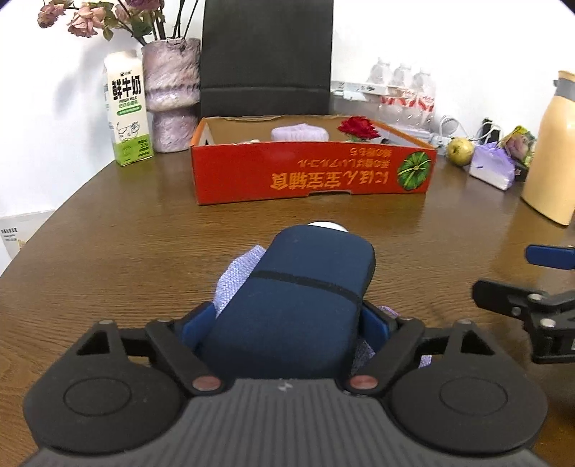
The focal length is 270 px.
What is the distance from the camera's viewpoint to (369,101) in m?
0.473

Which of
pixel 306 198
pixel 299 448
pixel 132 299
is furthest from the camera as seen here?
pixel 306 198

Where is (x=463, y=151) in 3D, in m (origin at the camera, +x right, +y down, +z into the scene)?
(0.399, -0.198, 0.484)

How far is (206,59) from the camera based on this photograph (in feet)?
1.330

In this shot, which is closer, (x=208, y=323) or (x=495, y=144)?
(x=208, y=323)

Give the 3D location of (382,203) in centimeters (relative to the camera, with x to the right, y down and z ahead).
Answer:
(12.0, -4.4, 31.6)

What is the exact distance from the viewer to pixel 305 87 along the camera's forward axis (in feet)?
1.491

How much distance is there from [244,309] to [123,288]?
12.4cm

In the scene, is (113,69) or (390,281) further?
(113,69)

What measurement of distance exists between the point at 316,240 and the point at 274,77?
415 millimetres

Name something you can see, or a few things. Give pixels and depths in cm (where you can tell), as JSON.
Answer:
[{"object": "red cardboard box", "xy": [312, 172], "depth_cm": 30.1}, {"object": "red flower", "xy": [358, 128], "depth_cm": 34.4}, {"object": "wooden table", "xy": [125, 252], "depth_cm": 22.2}, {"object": "white bottle cap", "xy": [329, 225]}, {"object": "navy case", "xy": [298, 298], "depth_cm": 12.8}, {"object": "lilac knitted cloth", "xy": [237, 277], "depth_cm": 15.5}]

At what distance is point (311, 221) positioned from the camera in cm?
27.4

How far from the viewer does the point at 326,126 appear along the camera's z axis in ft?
1.598

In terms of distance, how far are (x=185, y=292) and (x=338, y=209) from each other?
189 mm

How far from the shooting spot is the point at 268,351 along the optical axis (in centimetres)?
10.9

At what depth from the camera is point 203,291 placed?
0.617 feet

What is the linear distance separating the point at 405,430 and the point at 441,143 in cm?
73.5

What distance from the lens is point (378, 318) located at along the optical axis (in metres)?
0.111
